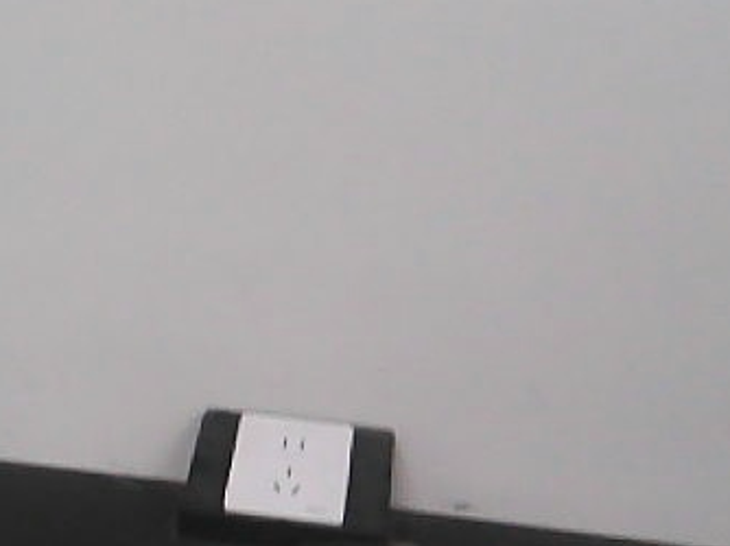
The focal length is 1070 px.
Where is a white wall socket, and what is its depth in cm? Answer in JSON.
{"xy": [289, 468], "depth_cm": 77.5}
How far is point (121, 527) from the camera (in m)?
0.779
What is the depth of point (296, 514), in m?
0.752
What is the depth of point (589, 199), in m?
0.739
